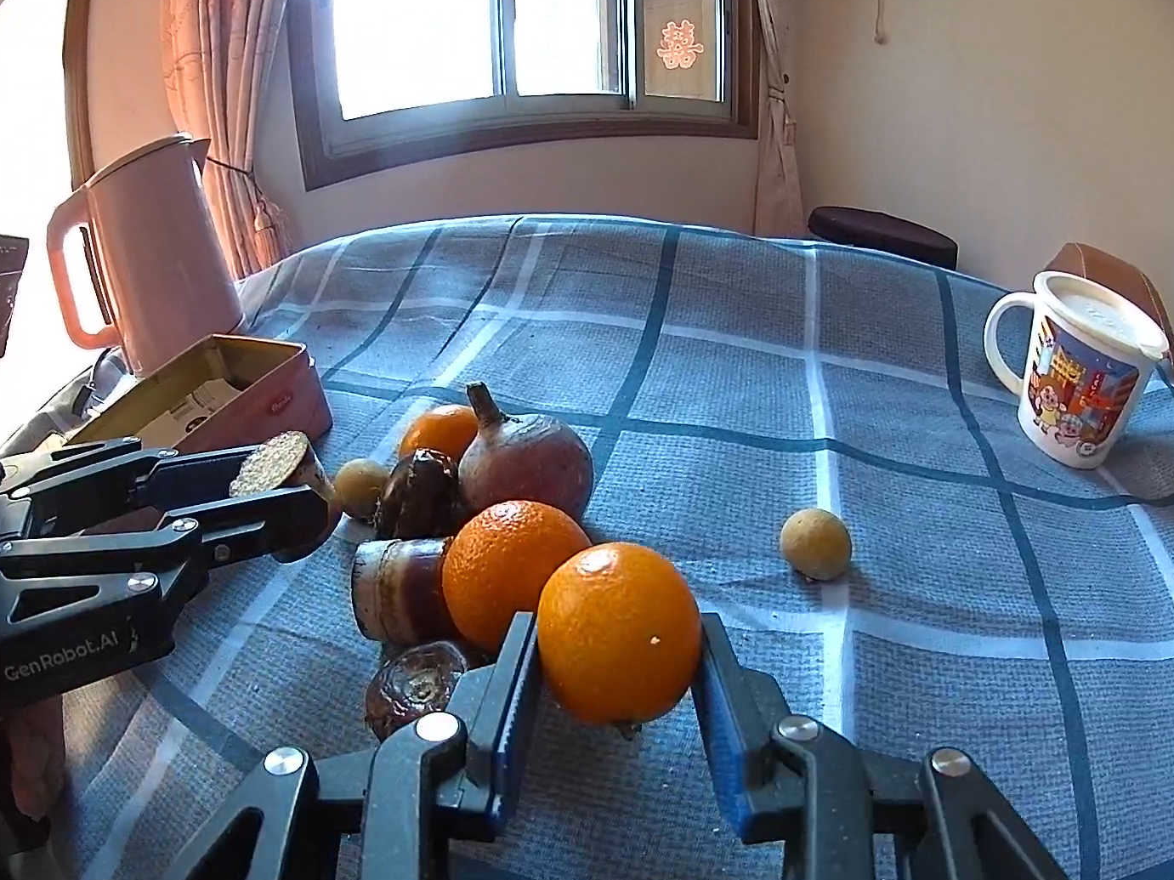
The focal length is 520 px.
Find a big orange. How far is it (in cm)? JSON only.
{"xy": [617, 621], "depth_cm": 9.6}
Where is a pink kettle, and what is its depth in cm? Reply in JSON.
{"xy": [183, 307], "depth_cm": 33.2}
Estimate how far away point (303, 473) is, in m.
0.141
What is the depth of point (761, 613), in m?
0.169
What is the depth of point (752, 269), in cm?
33.3
